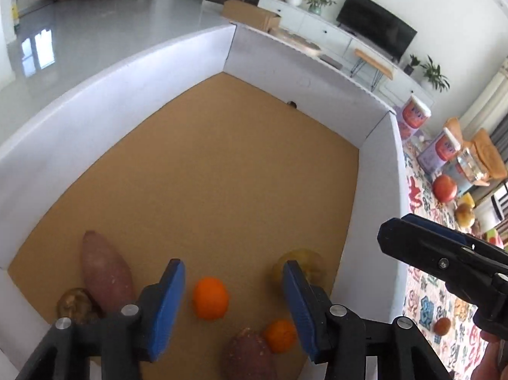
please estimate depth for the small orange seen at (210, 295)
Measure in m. 0.17 meters
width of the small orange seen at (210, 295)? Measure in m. 0.03 meters
